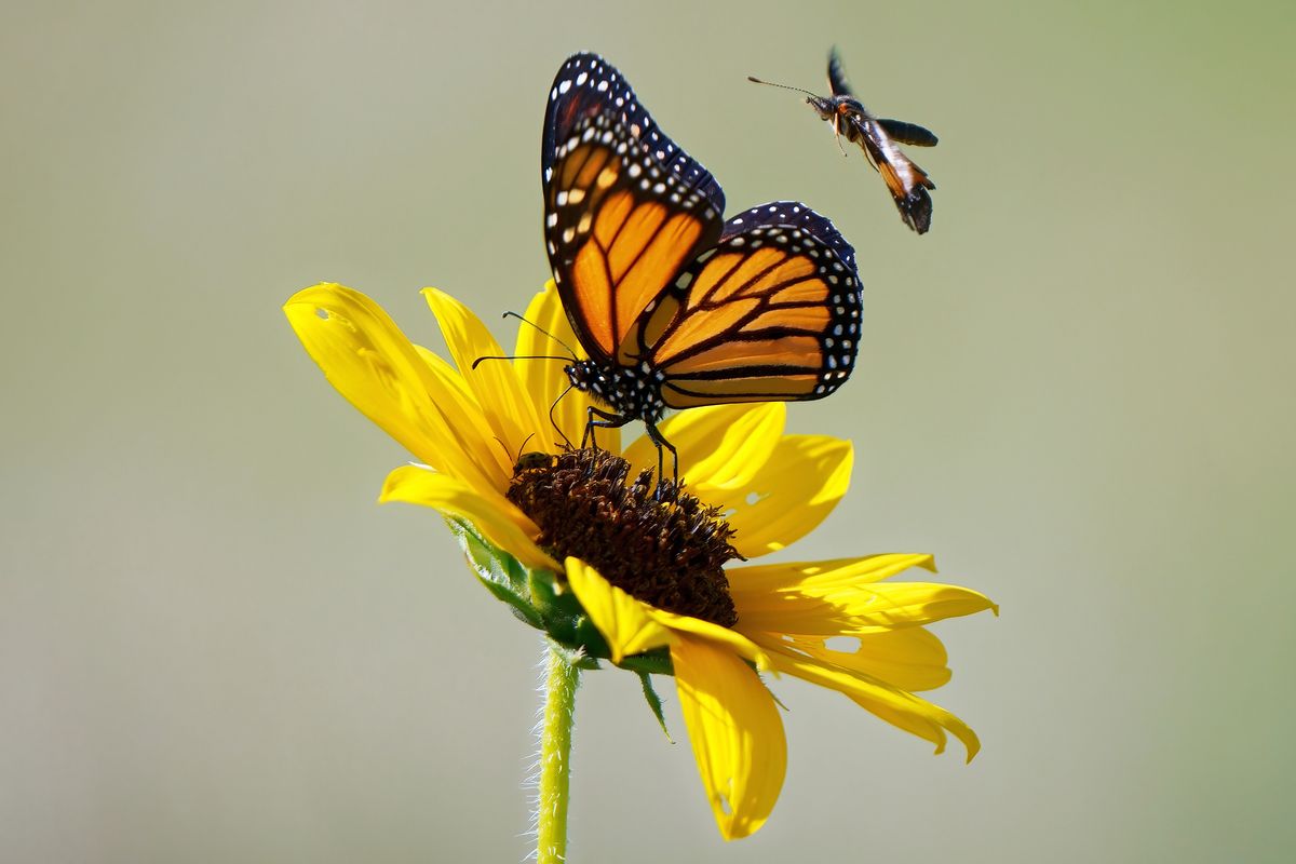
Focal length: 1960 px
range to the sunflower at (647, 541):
286 mm
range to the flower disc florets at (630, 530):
285 mm
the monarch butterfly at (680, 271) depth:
302 mm
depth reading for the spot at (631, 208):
288 mm
